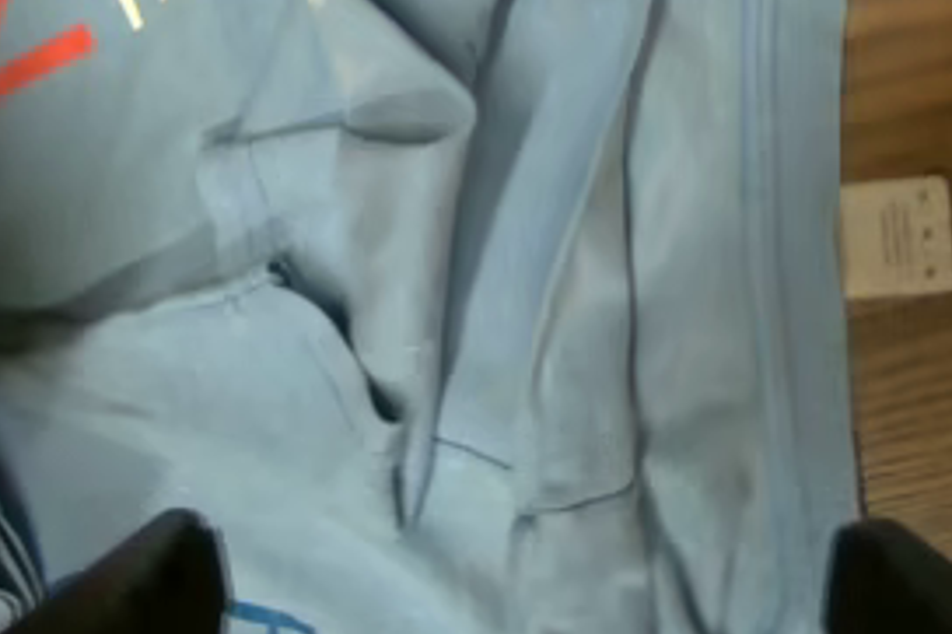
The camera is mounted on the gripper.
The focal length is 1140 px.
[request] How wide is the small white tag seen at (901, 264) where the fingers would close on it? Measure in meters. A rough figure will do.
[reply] around 0.02 m
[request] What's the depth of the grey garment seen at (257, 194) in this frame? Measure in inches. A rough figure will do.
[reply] around 11 in
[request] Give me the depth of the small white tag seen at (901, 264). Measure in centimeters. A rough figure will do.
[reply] around 25 cm
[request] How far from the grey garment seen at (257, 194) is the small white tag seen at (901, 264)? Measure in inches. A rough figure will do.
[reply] around 6 in
